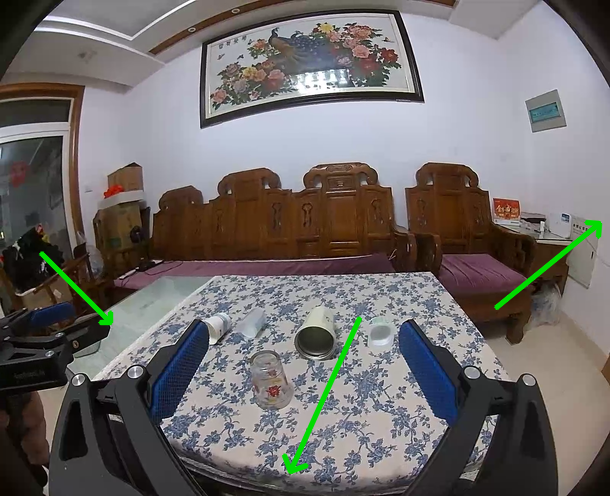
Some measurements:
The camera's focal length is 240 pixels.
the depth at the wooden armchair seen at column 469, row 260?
1.22 m

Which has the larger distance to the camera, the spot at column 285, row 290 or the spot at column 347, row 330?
the spot at column 285, row 290

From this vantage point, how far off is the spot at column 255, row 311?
0.64 m

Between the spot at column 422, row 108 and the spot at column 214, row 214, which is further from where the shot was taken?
the spot at column 214, row 214

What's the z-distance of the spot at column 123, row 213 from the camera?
1.66 m

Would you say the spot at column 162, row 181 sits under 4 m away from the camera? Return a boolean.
true

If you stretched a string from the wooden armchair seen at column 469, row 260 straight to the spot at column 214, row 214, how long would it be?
1.91 m

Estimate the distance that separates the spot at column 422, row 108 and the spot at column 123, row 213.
2.66 m

